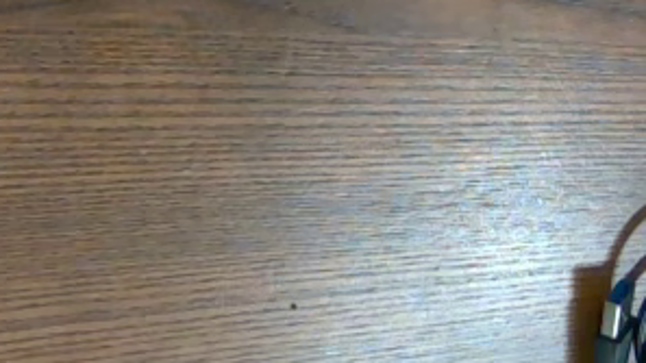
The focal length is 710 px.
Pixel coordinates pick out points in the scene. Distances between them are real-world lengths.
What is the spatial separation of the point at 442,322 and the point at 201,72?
9.4 centimetres

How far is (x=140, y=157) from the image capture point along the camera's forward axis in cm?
14.2

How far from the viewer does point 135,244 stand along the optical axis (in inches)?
5.85

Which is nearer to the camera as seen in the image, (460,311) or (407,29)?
(407,29)

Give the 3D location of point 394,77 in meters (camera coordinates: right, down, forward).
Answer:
(0.016, -0.023, 0.153)

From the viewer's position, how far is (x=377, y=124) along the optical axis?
15.6 cm

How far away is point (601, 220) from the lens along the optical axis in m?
0.191

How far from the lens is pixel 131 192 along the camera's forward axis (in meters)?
0.144

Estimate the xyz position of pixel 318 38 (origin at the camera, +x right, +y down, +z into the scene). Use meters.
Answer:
(-0.001, -0.029, 0.144)

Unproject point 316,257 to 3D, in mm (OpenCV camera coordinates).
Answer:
(-1, 18, 165)

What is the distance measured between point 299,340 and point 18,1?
0.319 ft

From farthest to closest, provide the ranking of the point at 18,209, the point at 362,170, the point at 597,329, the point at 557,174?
the point at 597,329
the point at 557,174
the point at 362,170
the point at 18,209

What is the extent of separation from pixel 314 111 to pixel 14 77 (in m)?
0.058

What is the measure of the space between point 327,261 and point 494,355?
0.213 ft

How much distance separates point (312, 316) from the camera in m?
0.171

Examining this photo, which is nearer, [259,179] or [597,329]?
[259,179]

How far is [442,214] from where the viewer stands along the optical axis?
0.172 meters

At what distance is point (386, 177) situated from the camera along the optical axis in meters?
0.162

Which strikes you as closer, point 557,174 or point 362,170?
point 362,170

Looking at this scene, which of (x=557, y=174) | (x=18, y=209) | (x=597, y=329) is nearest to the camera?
(x=18, y=209)

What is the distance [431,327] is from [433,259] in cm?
2.1

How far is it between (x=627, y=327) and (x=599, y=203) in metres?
0.047

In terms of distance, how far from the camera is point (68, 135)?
0.444 feet
